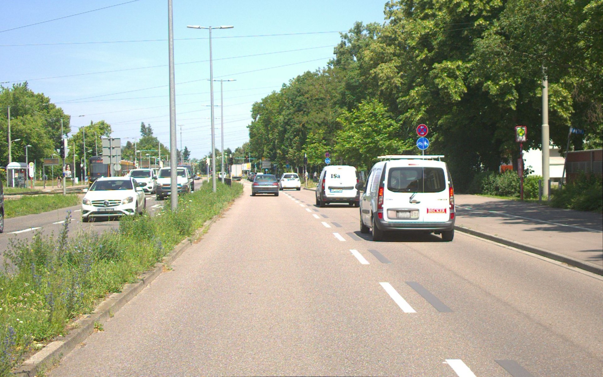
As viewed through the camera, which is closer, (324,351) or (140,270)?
(324,351)

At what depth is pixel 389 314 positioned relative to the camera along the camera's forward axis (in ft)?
37.8

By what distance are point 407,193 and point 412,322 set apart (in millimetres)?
11419

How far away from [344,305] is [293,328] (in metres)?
1.77

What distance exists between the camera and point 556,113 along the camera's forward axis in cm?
5299

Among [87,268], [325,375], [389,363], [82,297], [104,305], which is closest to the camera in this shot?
[325,375]

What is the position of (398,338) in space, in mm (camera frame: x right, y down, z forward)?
(896, 1390, 9798)

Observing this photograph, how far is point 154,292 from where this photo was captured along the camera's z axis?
13.4 metres

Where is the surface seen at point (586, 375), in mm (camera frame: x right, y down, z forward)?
(2159, 1424, 8090)

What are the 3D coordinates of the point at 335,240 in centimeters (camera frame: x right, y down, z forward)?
(78, 120, 2319)

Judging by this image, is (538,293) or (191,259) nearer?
(538,293)

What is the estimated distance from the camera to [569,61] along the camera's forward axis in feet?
126

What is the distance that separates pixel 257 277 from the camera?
1529 cm

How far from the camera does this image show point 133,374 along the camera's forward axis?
26.6 feet

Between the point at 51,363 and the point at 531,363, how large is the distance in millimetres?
3721

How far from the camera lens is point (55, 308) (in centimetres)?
1018

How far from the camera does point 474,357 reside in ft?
29.4

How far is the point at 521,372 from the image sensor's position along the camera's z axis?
27.2 ft

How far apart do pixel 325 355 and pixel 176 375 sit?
1479mm

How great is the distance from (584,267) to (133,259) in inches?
281

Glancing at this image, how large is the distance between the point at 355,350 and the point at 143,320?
9.00 ft

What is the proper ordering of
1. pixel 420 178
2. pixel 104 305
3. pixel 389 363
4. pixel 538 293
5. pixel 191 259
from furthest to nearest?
pixel 420 178 > pixel 191 259 > pixel 538 293 > pixel 104 305 > pixel 389 363

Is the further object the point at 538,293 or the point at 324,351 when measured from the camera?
the point at 538,293
